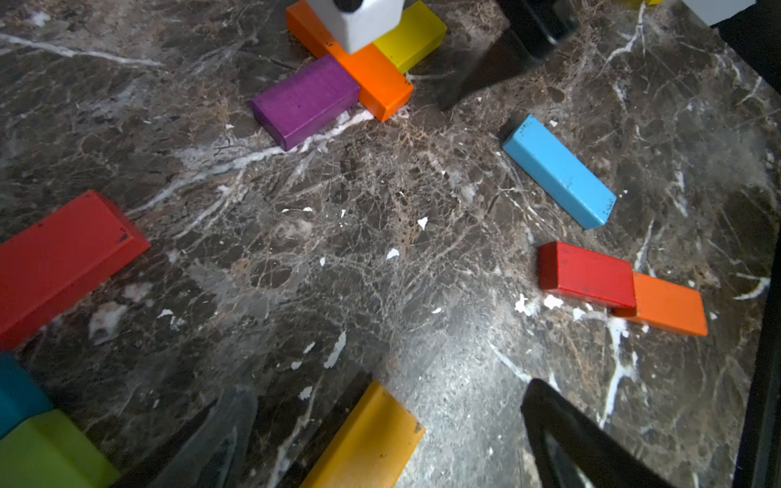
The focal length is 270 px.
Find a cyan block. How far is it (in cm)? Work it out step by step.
Position in the image: (558, 173)
Opposite edges: (515, 130), (607, 219)
Size in the image = sqrt((607 - 515)**2 + (219 - 130)**2) = 128 px
True size ~ 8.7 cm
Depth = focal length * true size / size in the image = 270 * 8.7 / 128 = 18.4 cm
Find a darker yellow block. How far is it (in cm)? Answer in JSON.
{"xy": [367, 440], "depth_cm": 12.1}
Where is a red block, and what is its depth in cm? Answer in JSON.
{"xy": [584, 275], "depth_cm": 17.4}
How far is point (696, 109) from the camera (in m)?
0.28
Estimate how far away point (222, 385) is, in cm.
12.6
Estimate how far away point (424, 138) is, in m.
0.19
